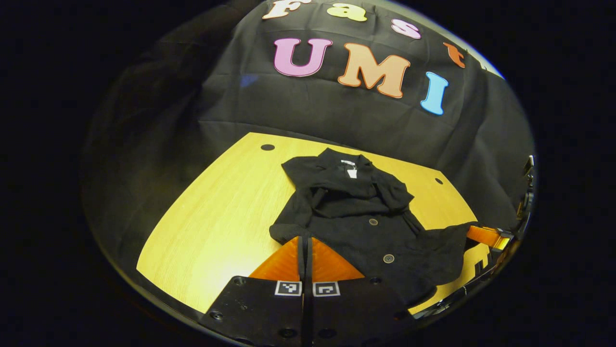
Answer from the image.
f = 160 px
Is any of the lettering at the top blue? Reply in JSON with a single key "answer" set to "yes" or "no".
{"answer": "yes"}

What's the as-the-crow-flies distance from the tabletop seen at column 211, row 217 to the garment seen at column 356, row 217? Reply in plain English.
Measured in 3D, the distance from the tabletop seen at column 211, row 217 to the garment seen at column 356, row 217 is 11.7in.

Find the depth of the garment seen at column 356, row 217. Reply in plain English.
From the lens, the garment seen at column 356, row 217 is about 11.8in away.

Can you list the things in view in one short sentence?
There is a black jacket on a light wood table, a dark curtain with colourful letters behind it, and gripper fingers with orange parts and square black-and-white markers.

Depth of the tabletop seen at column 211, row 217 from the viewer? Reply in plain English.
Along the camera's viewing axis, the tabletop seen at column 211, row 217 is 9.8in out.

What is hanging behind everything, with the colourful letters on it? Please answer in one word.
Curtain

